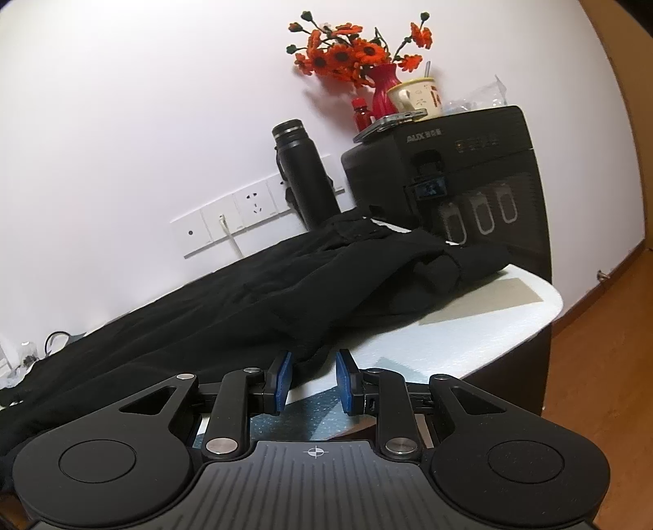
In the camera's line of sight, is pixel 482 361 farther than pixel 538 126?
No

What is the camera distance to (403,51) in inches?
25.38

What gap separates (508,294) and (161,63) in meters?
0.885

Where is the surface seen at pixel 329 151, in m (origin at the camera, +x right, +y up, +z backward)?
(0.052, 0.330, -0.709)

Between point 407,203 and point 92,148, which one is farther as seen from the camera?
point 92,148

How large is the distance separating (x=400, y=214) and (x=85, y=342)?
0.719 meters

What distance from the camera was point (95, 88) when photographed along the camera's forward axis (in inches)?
22.15

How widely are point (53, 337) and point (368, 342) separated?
102.1cm

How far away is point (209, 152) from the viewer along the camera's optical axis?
26.46 inches

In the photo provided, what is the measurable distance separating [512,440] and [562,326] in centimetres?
142.1

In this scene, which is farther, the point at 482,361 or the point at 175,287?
the point at 175,287

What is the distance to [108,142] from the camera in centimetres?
61.8

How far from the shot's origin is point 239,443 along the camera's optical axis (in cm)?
5.9

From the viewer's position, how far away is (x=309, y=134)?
692 millimetres

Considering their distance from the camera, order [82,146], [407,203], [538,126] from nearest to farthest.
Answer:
[407,203], [82,146], [538,126]

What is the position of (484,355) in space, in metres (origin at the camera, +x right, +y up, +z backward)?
(0.096, -0.039, -0.145)

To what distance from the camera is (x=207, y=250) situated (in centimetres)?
73.5

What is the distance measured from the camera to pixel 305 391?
16.9 cm

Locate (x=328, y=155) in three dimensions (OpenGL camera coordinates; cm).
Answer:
(4.8, 31.7, -71.1)

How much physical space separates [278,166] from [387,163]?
0.967 ft

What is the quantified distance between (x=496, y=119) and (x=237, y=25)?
0.674m

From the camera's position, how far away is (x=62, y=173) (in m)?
0.611

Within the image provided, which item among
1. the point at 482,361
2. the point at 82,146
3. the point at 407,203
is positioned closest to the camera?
the point at 482,361
